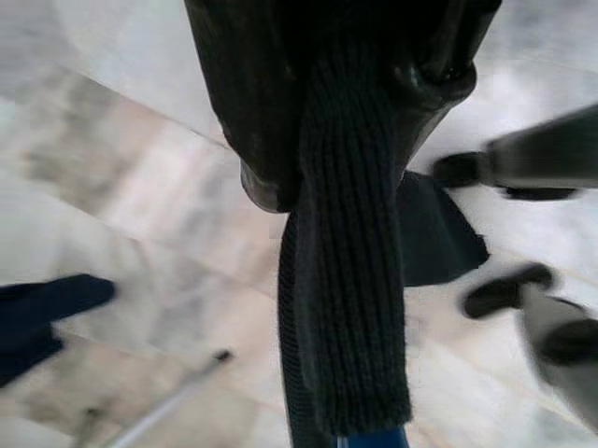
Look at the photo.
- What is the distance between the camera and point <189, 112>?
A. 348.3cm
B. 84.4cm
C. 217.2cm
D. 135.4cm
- B.
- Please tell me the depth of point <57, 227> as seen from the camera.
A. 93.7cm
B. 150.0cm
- A.
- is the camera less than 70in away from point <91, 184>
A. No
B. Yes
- B.
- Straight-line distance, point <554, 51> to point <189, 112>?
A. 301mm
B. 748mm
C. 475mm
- B.
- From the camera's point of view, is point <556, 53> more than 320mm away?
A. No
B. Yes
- B.
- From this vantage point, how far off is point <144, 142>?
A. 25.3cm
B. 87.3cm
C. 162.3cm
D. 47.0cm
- B.
